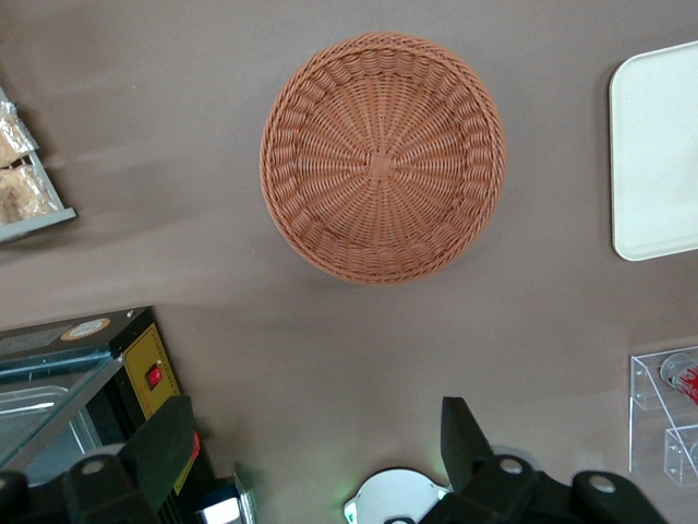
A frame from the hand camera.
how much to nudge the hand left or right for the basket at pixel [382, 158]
Around 53 mm right.
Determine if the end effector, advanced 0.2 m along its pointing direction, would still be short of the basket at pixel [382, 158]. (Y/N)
Y
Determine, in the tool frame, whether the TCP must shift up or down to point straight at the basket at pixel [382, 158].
Go up.
